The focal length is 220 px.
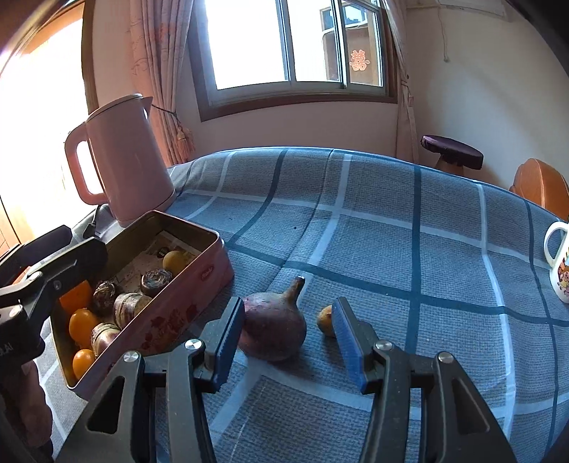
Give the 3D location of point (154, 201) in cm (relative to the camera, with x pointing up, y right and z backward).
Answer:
(5.6, -23.1, -34.1)

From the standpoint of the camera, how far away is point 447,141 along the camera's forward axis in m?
1.404

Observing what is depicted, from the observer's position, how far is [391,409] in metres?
0.040

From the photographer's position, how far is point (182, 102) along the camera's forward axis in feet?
2.749

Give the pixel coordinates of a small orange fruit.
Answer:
[325,321]

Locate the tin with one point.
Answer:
[177,317]

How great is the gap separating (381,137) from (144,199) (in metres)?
2.005

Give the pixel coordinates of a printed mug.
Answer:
(563, 271)

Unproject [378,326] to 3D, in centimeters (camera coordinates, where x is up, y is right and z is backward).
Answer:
(-7.4, 7.4, -15.0)

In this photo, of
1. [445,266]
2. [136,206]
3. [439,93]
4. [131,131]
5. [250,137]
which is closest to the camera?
[445,266]

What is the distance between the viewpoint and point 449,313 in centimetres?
14.3

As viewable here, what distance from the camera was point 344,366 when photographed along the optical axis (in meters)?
0.128

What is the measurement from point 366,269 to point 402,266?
41 millimetres

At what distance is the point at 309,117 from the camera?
1286 millimetres

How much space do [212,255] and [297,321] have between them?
0.096 metres

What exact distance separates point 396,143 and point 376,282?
7.419 ft

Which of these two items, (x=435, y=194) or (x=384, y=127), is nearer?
(x=435, y=194)

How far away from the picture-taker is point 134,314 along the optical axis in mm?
135

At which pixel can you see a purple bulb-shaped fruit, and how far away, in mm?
(273, 328), 116 mm

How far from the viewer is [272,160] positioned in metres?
0.338

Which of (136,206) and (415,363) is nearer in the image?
(415,363)
